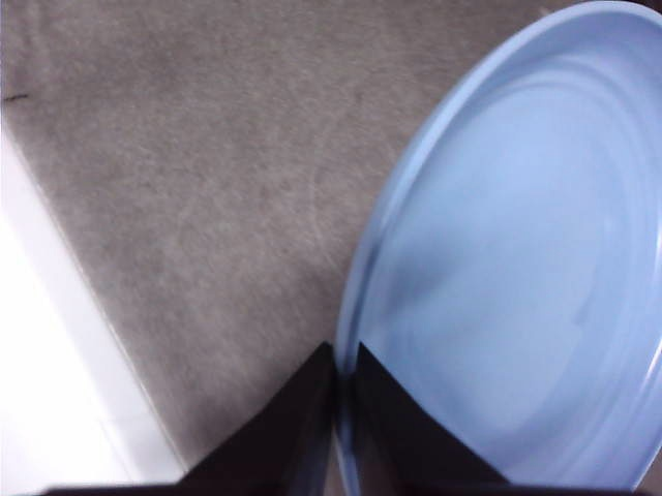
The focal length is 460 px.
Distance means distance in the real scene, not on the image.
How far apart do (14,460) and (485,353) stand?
6.75 inches

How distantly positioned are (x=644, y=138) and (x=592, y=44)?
0.161ft

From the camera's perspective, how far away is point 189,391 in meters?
0.190

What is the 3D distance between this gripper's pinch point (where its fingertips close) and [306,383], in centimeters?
2.7

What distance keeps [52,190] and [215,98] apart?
0.245ft

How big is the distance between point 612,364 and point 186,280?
0.559 feet

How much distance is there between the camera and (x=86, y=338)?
0.180 m

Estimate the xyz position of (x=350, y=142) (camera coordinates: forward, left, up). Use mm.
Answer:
(221, -5, 50)

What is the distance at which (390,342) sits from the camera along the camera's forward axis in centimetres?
12.9

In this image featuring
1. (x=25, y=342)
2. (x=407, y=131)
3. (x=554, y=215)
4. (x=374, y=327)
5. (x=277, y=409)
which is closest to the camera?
(x=277, y=409)

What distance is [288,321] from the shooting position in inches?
8.06

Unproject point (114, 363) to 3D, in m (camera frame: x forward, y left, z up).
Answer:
(0.182, 0.087, -0.045)

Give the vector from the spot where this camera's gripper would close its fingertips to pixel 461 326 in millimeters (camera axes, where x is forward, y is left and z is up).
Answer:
(17, -36, 6)

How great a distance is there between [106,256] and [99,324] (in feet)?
0.087

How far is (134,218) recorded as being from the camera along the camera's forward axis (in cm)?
18.9

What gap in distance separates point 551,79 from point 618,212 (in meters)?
0.059

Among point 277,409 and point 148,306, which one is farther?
point 148,306

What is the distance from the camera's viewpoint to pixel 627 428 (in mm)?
184

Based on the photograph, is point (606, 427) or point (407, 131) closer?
point (606, 427)

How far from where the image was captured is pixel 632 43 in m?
0.139

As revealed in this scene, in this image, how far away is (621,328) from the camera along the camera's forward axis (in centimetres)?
17.8

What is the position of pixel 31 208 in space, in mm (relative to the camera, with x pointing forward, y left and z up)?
(179, 117, 15)

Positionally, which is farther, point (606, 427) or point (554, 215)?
point (606, 427)

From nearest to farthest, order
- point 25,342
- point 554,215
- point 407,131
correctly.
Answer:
point 554,215, point 25,342, point 407,131

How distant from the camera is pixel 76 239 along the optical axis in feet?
0.598

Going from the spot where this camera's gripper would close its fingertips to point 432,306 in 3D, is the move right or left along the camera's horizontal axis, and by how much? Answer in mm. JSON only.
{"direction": "right", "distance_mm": 26}

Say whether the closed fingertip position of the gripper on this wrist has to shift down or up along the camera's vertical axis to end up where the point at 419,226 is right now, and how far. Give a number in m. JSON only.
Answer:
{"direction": "up", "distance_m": 0.035}
